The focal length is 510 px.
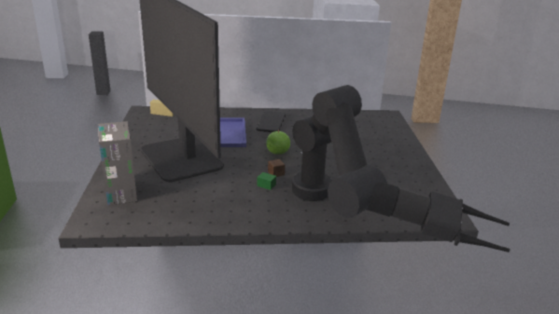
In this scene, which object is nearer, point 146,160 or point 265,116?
point 146,160

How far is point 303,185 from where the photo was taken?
4.164 ft

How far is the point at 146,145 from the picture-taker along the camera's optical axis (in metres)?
1.490

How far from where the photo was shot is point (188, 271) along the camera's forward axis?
7.364ft

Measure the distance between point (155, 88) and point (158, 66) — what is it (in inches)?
3.54

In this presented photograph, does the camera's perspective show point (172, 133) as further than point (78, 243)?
Yes

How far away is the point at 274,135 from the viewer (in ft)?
4.787

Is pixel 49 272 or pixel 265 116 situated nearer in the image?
pixel 265 116

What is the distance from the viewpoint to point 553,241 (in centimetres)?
248.2

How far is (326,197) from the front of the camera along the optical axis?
127.7cm

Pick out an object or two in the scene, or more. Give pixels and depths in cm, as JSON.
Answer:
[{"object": "tray", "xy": [232, 132], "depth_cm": 160.2}, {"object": "block", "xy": [266, 181], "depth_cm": 130.9}]

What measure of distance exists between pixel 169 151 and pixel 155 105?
0.296 meters

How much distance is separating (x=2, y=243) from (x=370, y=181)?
2049mm

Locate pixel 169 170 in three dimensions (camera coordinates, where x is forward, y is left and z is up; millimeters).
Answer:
(1371, 287, -34)

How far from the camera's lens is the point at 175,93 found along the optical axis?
1.357 m

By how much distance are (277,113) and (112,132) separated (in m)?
0.662

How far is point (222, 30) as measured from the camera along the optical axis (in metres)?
1.957

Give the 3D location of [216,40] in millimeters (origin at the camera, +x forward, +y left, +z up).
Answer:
(1070, 129, 242)
